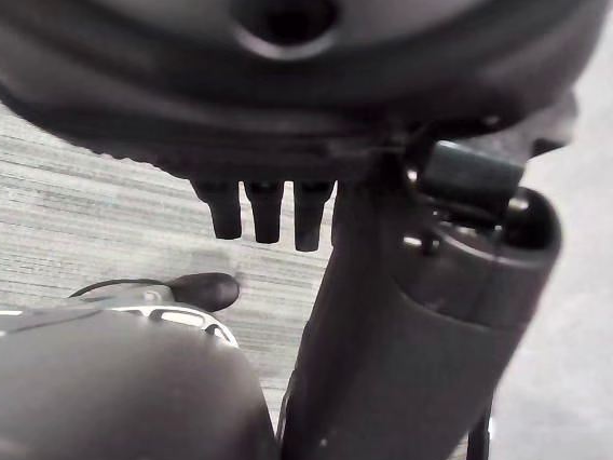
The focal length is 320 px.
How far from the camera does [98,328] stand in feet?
0.391

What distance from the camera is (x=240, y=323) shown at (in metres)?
0.651

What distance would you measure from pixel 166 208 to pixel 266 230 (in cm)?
52.0

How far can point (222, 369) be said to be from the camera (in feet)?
0.348

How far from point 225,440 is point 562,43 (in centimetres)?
9.7

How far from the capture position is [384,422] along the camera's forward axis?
0.063 meters

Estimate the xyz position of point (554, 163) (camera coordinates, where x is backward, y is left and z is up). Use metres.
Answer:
(-0.707, -0.535, 0.143)

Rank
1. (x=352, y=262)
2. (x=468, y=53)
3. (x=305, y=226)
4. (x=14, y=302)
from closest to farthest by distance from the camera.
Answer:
(x=468, y=53), (x=352, y=262), (x=305, y=226), (x=14, y=302)

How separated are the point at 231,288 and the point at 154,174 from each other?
0.900ft

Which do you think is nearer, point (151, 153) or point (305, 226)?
point (151, 153)

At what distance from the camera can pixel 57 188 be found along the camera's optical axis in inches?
22.77

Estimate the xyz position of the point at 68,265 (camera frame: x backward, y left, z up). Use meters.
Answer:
(-0.571, 0.423, -0.063)

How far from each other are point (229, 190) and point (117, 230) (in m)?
0.571

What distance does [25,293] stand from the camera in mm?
550

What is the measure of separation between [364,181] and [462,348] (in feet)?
0.109

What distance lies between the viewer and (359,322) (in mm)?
61

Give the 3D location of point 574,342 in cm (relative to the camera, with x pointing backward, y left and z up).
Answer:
(-59.9, -49.7, -20.9)

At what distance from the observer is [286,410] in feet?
0.285

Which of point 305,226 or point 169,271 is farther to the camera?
point 169,271

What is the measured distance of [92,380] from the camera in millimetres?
84

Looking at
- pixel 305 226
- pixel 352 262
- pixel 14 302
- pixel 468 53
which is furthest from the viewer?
pixel 14 302

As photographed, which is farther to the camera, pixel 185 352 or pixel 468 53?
pixel 185 352

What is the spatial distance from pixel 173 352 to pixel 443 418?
85mm
